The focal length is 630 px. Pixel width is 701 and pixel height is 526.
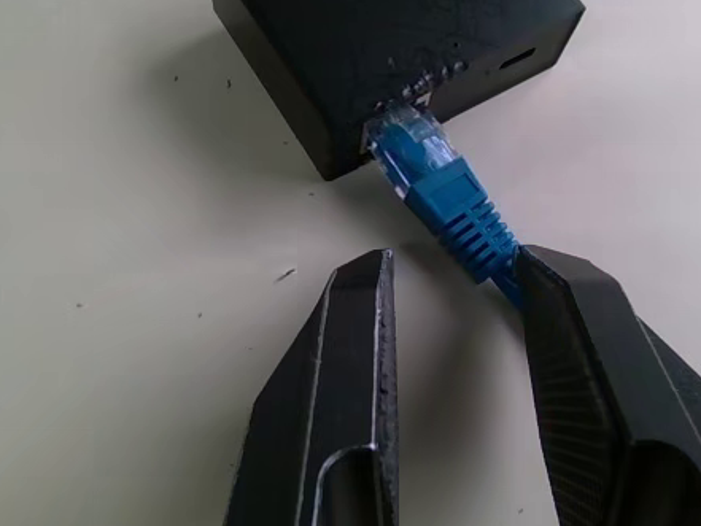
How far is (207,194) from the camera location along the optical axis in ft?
0.371

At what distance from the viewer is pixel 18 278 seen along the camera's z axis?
0.352 feet

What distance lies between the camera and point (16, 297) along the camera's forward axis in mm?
106

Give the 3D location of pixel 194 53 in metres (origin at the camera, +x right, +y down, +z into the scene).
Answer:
(-0.030, -0.041, 0.123)

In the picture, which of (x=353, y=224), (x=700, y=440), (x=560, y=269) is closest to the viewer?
(x=700, y=440)

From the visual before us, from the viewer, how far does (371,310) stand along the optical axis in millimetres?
77

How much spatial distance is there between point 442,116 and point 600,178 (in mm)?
32

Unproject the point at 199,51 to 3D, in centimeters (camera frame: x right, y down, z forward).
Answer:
(-2.9, -4.1, 12.3)

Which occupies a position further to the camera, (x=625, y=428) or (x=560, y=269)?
(x=560, y=269)

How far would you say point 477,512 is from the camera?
9.2 centimetres

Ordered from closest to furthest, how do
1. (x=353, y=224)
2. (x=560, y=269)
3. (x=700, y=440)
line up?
(x=700, y=440)
(x=560, y=269)
(x=353, y=224)

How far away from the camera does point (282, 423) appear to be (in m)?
0.064

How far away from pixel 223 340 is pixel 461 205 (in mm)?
45

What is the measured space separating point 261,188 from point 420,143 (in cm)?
3.0

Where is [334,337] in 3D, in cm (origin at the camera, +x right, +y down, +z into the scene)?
(-0.2, 0.9, 7.3)

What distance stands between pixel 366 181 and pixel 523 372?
43mm

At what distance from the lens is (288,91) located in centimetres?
10.6

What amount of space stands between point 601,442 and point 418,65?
0.215ft

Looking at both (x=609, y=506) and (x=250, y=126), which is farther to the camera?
(x=250, y=126)

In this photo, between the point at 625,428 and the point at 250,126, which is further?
the point at 250,126

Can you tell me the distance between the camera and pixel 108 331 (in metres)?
0.104

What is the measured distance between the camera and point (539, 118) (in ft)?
0.397

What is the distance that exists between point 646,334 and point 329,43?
66 mm
